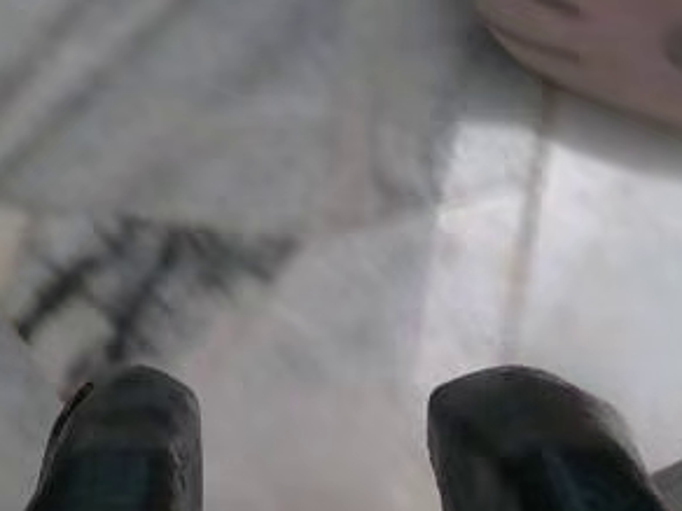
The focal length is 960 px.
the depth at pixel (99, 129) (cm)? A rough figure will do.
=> 65
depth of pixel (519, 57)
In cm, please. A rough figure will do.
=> 58
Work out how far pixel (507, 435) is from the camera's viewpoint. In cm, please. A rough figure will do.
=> 8
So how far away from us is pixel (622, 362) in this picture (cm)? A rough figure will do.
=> 62
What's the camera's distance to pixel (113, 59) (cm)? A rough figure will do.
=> 65
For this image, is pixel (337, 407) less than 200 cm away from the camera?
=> yes
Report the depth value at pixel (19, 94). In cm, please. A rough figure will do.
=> 65
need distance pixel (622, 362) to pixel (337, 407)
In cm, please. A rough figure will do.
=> 18
